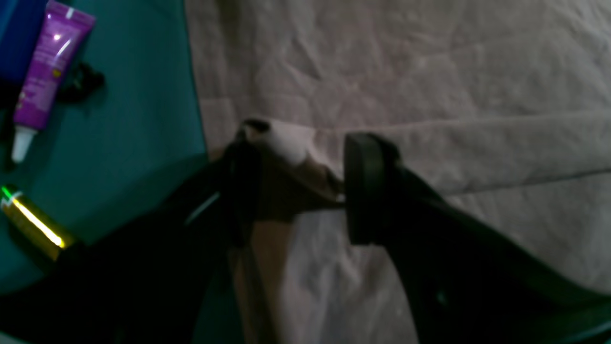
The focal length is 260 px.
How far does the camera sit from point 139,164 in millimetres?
139

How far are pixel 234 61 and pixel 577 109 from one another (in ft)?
0.647

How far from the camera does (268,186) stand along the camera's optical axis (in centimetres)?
13.5

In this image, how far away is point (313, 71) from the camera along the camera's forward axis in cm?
14.4

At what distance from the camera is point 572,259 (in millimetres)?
145

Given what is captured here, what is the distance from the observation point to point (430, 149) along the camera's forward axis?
0.140 m

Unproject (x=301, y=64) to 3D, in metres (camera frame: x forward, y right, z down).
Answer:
(0.144, -0.005, -0.061)

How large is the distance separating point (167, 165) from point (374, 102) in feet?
0.387

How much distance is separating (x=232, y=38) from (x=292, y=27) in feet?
0.112

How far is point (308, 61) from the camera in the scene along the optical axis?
0.144 m

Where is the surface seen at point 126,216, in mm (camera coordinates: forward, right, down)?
(136, -97, 22)

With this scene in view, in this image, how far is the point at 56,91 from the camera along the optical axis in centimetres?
13.3

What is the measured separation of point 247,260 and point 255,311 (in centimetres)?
2.6

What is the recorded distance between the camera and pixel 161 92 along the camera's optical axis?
14.3cm

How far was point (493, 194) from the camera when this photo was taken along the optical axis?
0.143m

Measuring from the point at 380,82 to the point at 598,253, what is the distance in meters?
0.161

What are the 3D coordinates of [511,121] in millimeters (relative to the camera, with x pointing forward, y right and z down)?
(143, 112, -30)
